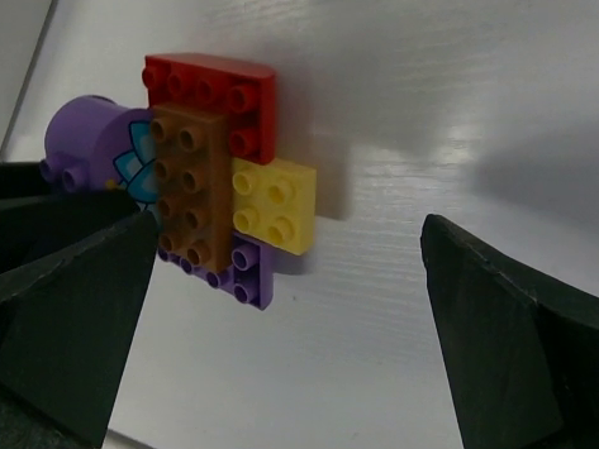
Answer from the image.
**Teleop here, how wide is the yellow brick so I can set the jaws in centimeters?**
3.0

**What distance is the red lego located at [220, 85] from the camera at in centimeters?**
16.9

